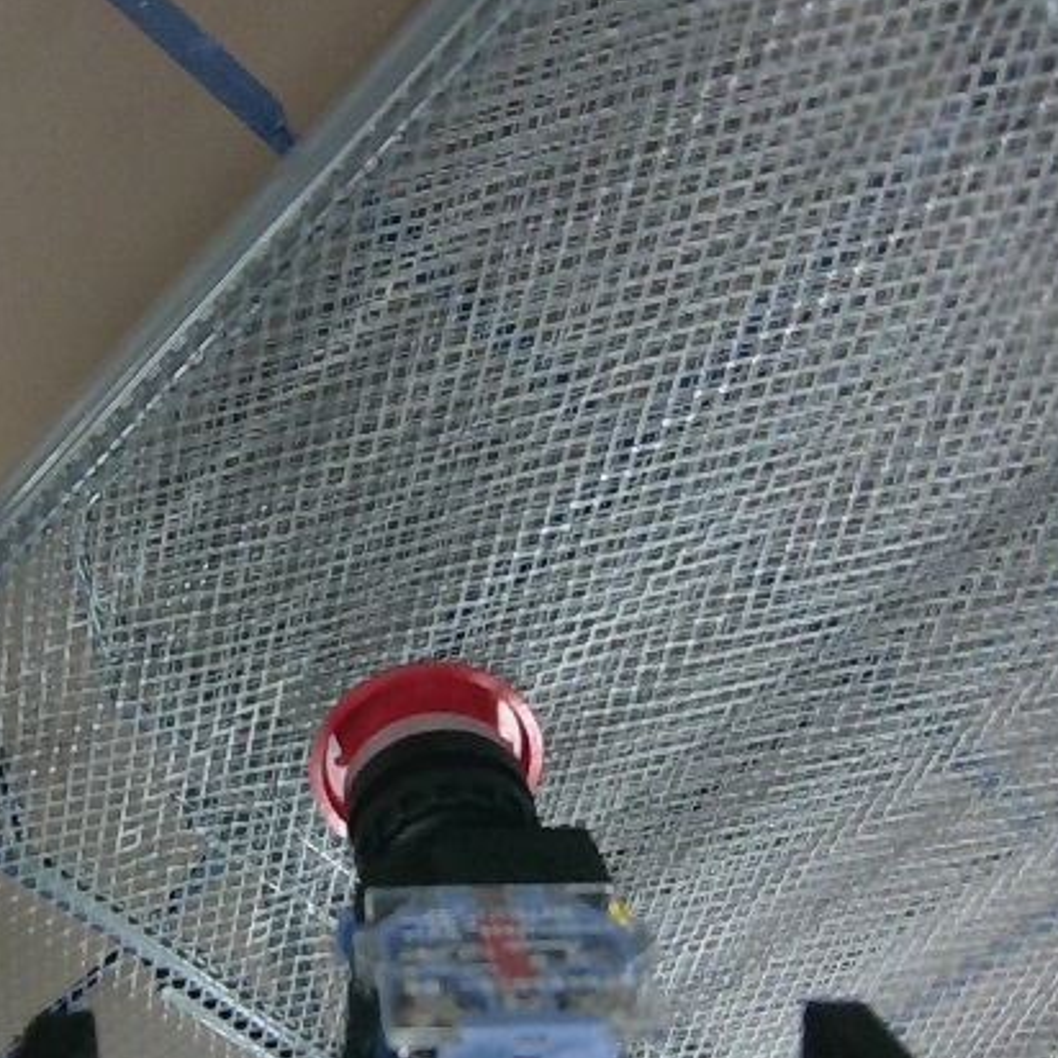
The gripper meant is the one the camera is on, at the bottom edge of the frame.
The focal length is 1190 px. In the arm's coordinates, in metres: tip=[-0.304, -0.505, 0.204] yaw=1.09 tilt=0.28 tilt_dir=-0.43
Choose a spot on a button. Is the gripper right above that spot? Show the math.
Button: pixel (473, 979)
Spot straight below the gripper: (442, 1036)
Offset right in the image ≈ 0.004 m
Offset up in the image ≈ 0.009 m
Image right, in the arm's axes = (cos(yaw), sin(yaw)) = (cos(1.09), sin(1.09)) = (0.462, 0.887)
Image up, in the arm's axes = (-sin(yaw), cos(yaw)) = (-0.887, 0.462)
Move = offset right · image right + offset up · image up = 0.004 · (0.462, 0.887) + 0.009 · (-0.887, 0.462) = (-0.006, 0.008) m
Goal = tip + move = (-0.304, -0.505) + (-0.006, 0.008) = (-0.310, -0.497) m
Distance to move = √((-0.006)² + 0.008²) = 0.010 m
Lined up (within 0.02 m)? 0.010 < 0.02, so yes
